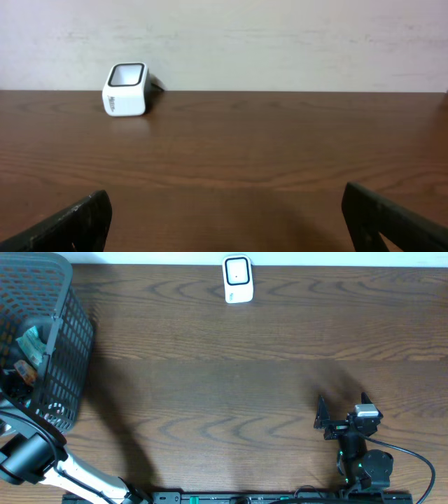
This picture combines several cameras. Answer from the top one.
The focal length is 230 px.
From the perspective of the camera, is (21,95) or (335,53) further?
(21,95)

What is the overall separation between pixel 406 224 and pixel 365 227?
0.071ft

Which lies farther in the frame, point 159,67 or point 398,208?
point 159,67

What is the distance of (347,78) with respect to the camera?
1.866ft

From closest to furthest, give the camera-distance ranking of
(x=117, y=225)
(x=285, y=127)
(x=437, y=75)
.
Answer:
(x=117, y=225), (x=285, y=127), (x=437, y=75)

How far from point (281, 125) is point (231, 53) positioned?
22.3 centimetres

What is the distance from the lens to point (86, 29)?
54.2 cm

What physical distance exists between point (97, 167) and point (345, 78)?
0.580 m

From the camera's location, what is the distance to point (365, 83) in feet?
1.879

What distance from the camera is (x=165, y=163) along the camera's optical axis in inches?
14.29

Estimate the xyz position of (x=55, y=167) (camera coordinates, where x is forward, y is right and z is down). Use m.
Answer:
(0.362, -0.268, 0.067)

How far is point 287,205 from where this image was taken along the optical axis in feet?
0.946

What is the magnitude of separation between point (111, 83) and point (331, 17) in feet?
1.645

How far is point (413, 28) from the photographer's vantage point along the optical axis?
1.648 ft

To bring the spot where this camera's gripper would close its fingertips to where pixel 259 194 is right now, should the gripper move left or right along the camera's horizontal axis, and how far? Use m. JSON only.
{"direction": "right", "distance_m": 0.050}

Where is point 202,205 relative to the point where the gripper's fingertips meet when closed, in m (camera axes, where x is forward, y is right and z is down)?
(0.198, -0.025, 0.068)

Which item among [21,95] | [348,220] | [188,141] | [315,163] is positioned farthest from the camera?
[21,95]

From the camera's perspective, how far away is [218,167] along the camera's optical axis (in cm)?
35.3

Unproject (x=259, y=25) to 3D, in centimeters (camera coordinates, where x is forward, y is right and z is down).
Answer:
(51.6, 8.5, -22.7)

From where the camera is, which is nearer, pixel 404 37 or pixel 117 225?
pixel 117 225

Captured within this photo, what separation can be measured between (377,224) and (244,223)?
213mm

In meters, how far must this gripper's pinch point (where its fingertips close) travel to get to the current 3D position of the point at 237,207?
0.207

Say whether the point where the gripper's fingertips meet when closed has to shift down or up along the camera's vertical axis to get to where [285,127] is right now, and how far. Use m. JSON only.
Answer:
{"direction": "up", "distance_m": 0.031}

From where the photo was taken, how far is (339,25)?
1.662 ft

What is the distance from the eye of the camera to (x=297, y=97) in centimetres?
56.1

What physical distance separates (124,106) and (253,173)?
310mm

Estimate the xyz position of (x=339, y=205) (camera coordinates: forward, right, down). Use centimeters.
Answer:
(28.6, 14.9, 10.2)
